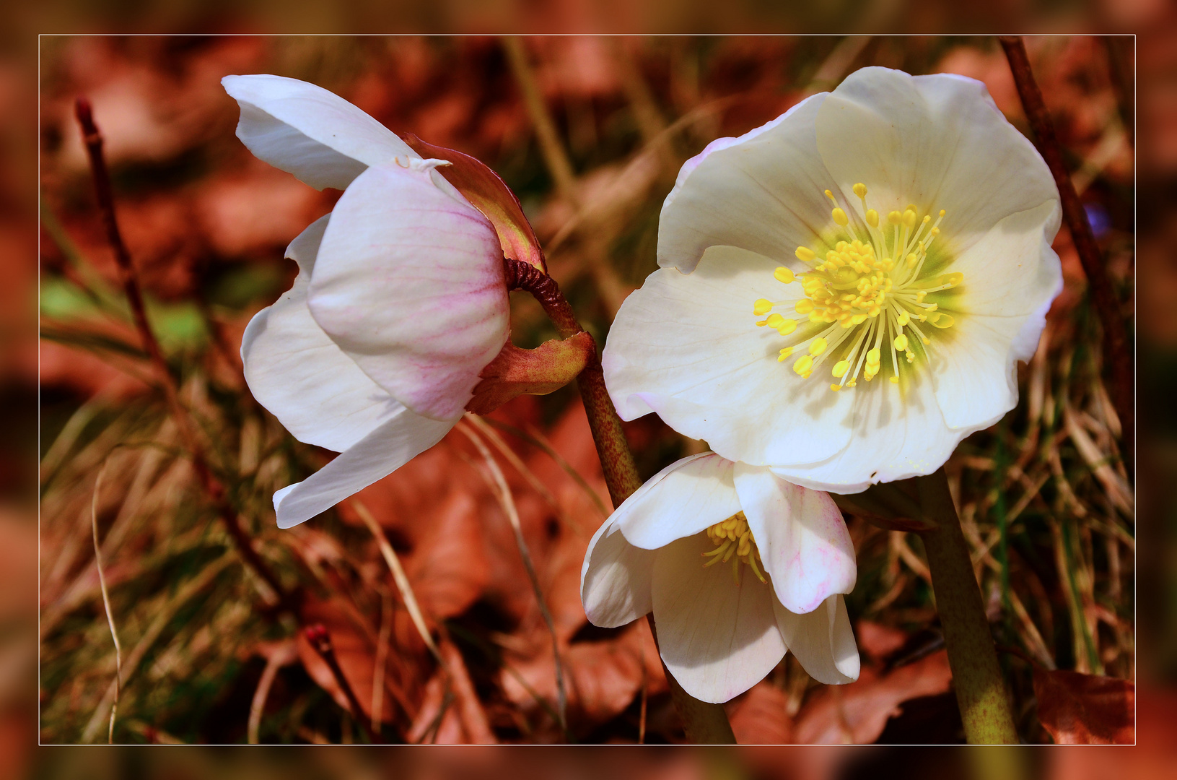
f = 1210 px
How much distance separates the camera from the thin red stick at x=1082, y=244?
196 millimetres.
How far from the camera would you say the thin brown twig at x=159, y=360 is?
224 millimetres.
